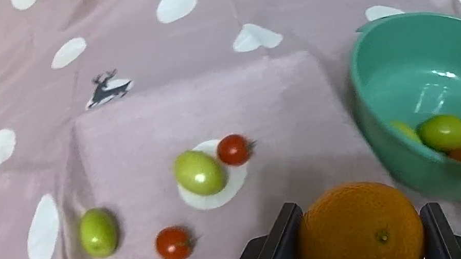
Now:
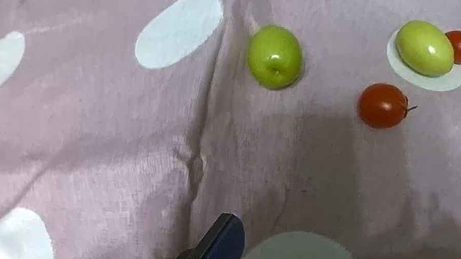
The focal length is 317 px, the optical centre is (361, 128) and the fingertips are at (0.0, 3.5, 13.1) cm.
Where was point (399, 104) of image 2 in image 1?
[183, 241]
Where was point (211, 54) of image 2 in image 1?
[61, 253]
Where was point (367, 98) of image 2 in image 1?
[160, 245]
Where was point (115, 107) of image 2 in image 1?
out of view
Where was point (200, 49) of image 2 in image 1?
[55, 250]
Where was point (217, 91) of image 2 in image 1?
out of view
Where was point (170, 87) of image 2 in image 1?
out of view
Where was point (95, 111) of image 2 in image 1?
out of view
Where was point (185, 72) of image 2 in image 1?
out of view
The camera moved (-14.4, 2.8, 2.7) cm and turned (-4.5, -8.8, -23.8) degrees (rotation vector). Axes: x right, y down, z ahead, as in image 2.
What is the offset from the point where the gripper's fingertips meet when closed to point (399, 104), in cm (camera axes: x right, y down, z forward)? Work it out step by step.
In image 1: (183, 241)
Lens distortion: too large to triangulate
Depth ≈ 18.8 cm
Right of the camera = (x - centre x) * depth / focal length = (399 - 361) * 18.8 / 317 = 2.3 cm
Down from the camera = (y - centre y) * depth / focal length = (104 - 128) * 18.8 / 317 = -1.4 cm
Offset = (right, down, depth) - fingertips = (2.3, -1.4, 18.8) - (0.0, 3.5, 13.1) = (2.3, -4.9, 5.7) cm
If I closed now, would that point be between the fingertips? no
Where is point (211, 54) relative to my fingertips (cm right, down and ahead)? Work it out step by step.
In image 1: (61, 253)
Lens distortion: too large to triangulate
Depth ≈ 16.0 cm
Right of the camera ≈ -8.4 cm
Down from the camera ≈ -4.1 cm
Offset = (right, down, depth) - fingertips = (-8.4, -4.1, 16.0) - (0.0, 3.5, 13.1) = (-8.4, -7.6, 2.9) cm
If I closed now, would that point be between the fingertips? no
